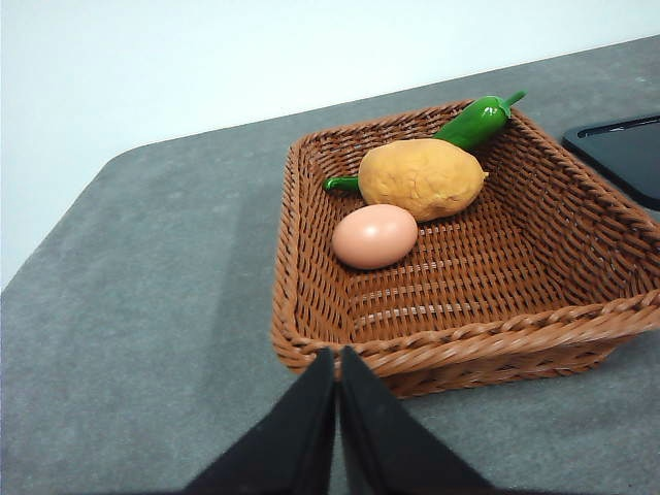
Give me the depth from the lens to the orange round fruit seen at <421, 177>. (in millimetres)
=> I'd say 331 mm.
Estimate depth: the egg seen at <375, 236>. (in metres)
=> Estimated at 0.308 m.
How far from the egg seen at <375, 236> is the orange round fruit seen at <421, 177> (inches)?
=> 2.3 in
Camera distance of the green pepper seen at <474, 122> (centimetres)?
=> About 37.8 cm from the camera.
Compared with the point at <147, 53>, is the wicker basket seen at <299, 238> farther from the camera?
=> No.
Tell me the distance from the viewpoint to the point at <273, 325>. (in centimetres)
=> 22.5 cm, roughly.
